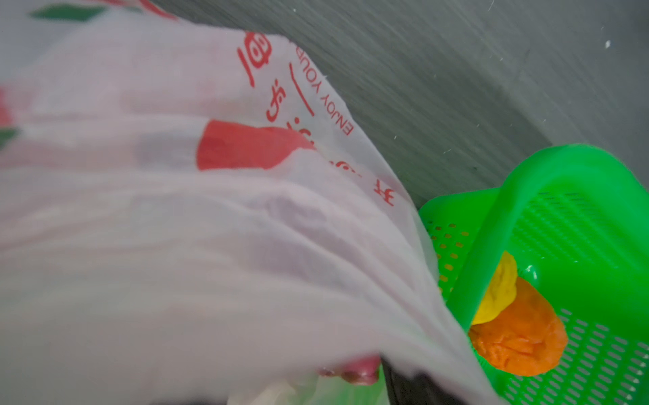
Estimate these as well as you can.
- So is the green basket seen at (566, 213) left of the fingers, or right of them?
- Hmm, right.
- So is the yellow fruit seen at (501, 291) left of the fingers, or right of them?
- Hmm, right.
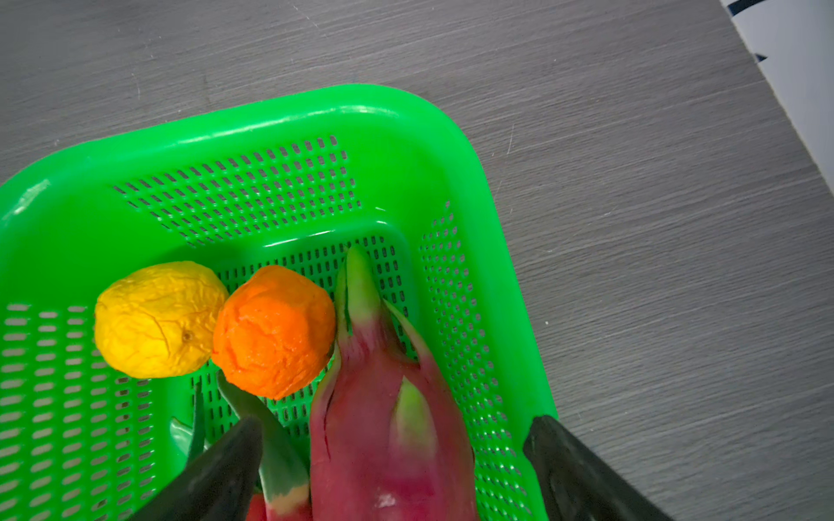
- So is the yellow fruit seen at (157, 310) left of the fingers, or right of them?
- Hmm, left.
- So is the orange round fruit seen at (276, 319) left of the fingers, or right of them?
- Hmm, left.
